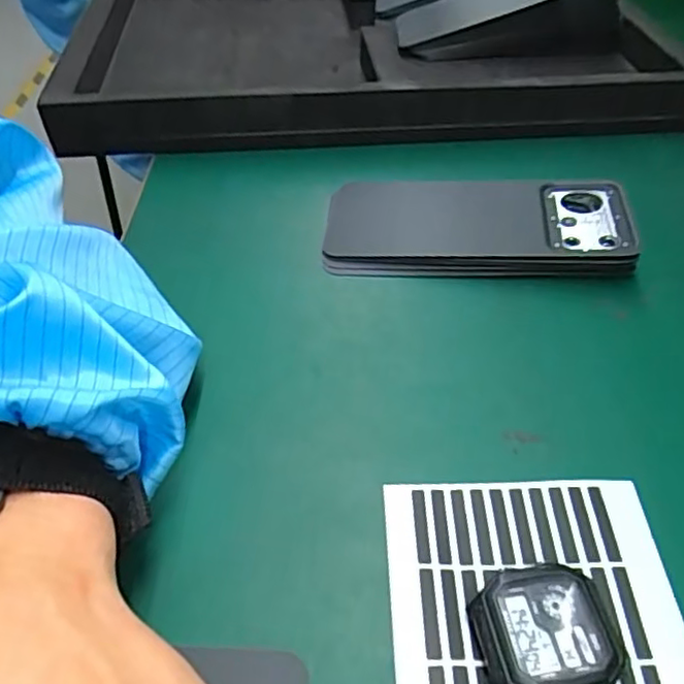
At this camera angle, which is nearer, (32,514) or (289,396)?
(32,514)

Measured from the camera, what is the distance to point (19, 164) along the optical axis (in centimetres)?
30.1

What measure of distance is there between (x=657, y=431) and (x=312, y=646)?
16.0 cm

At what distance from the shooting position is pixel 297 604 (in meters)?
0.215

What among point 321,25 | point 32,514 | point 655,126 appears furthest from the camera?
point 321,25

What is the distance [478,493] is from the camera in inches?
9.54

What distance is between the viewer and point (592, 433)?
261mm

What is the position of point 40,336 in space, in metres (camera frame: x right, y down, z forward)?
(-0.095, -0.002, 0.208)

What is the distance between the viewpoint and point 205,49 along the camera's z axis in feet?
1.713

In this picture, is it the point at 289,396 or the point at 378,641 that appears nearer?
the point at 378,641

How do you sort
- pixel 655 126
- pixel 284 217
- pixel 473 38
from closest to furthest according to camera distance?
pixel 284 217
pixel 655 126
pixel 473 38

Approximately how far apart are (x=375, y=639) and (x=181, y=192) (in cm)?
28.4

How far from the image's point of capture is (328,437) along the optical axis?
0.854 ft

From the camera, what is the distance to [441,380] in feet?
0.925

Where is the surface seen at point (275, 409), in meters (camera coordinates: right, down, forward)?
(-0.028, 0.028, 0.275)

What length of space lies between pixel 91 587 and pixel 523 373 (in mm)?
192

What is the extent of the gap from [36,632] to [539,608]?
0.465 feet

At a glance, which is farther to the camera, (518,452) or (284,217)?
(284,217)

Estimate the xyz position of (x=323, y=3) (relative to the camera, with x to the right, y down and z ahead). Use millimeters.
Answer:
(-17, -307, 593)

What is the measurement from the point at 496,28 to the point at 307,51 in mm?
148

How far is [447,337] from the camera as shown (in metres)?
0.299

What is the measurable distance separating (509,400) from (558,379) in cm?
2.8

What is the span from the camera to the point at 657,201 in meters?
0.392
